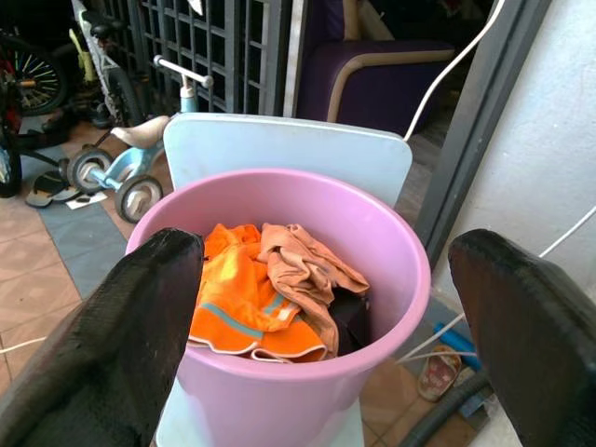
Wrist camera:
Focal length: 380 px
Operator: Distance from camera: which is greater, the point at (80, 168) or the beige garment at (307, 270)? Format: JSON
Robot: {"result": "point at (80, 168)"}
